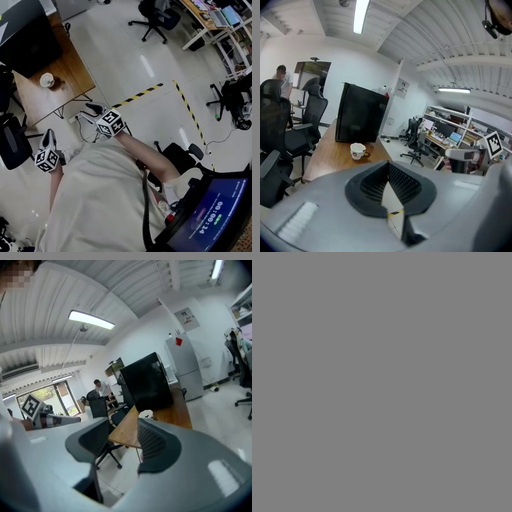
**depth of the surface at (88,322)
Tell me briefly.**
Around 1.159 m.

**depth of the cup at (146,415)
Tell me briefly.**
Around 0.549 m.

**depth of the surface at (104,407)
Tell me briefly.**
Around 0.994 m.

**depth of the surface at (112,420)
Tell me briefly.**
Around 1.413 m.

**depth of the surface at (74,336)
Tell me briefly.**
Around 1.698 m.

